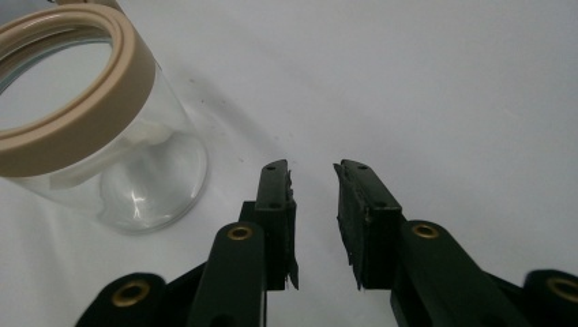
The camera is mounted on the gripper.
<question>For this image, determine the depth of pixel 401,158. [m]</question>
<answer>0.188 meters</answer>
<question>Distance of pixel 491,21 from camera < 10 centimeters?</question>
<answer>No</answer>
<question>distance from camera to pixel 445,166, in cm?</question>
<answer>18.3 centimeters</answer>
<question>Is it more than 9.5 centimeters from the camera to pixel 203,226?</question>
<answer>Yes</answer>
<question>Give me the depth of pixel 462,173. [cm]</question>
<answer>18.0 centimeters</answer>
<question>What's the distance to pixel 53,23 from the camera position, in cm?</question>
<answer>14.5 centimeters</answer>
